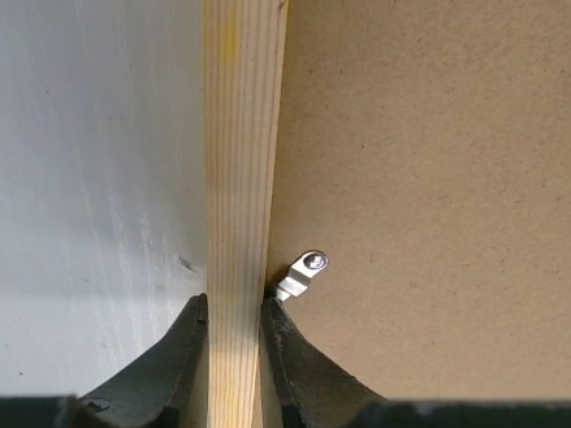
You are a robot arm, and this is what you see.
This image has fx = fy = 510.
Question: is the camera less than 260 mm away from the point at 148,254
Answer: Yes.

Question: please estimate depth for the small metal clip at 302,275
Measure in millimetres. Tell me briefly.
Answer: Roughly 164 mm.

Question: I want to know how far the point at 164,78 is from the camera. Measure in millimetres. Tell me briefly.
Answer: The depth is 127 mm.

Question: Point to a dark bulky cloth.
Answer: I'd need a view that shows the dark bulky cloth, and this one doesn't.

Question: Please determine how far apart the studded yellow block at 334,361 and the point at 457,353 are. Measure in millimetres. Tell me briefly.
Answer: I can't find the studded yellow block in this picture.

